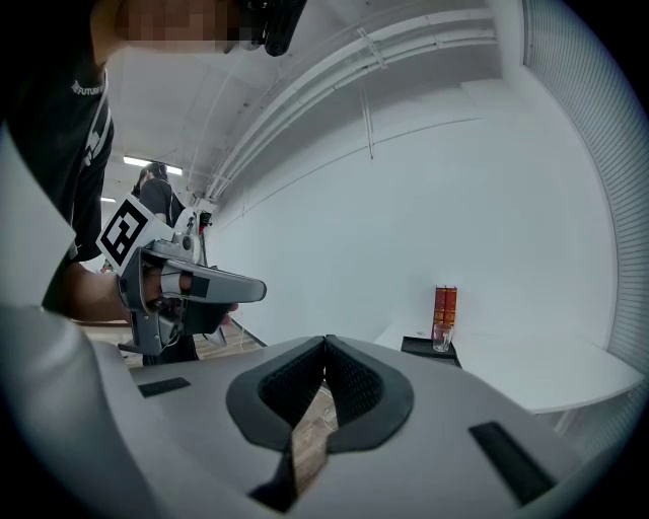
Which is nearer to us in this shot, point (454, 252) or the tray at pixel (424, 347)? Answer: the tray at pixel (424, 347)
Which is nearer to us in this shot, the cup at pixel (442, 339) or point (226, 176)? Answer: the cup at pixel (442, 339)
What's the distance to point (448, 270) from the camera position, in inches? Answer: 28.4 inches
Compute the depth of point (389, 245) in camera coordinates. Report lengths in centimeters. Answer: 95.3 centimeters
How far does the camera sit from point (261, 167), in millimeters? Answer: 2281 millimeters
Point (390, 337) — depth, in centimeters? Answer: 72.7 centimeters
